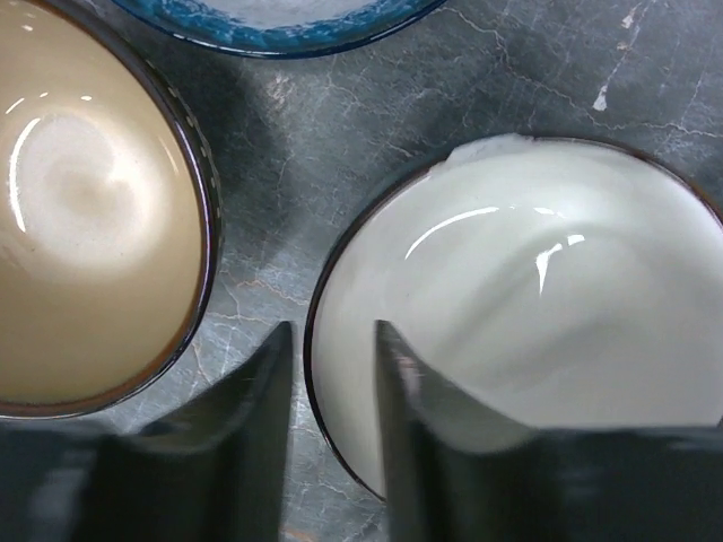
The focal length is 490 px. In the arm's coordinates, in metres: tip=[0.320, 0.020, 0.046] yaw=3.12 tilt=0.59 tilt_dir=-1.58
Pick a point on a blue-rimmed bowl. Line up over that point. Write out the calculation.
Blue-rimmed bowl: at (270, 28)
Where the gripper would land: (333, 333)
Offset right in the image ≈ -0.014 m
Offset up in the image ≈ 0.082 m
Image right, in the arm's axes = (cos(yaw), sin(yaw)) = (cos(3.12), sin(3.12)) = (-1.000, 0.022)
Image up, in the arm's axes = (-sin(yaw), cos(yaw)) = (-0.022, -1.000)
Move = offset right * image right + offset up * image up = -0.014 * (-1.000, 0.022) + 0.082 * (-0.022, -1.000) = (0.012, -0.082) m
Target = tip + move = (0.320, 0.020) + (0.012, -0.082) = (0.332, -0.062) m
Length of the move = sqrt(0.012^2 + (-0.082)^2) = 0.083 m
Lined up to begin with (within 0.02 m)? 0.083 >= 0.02, so no
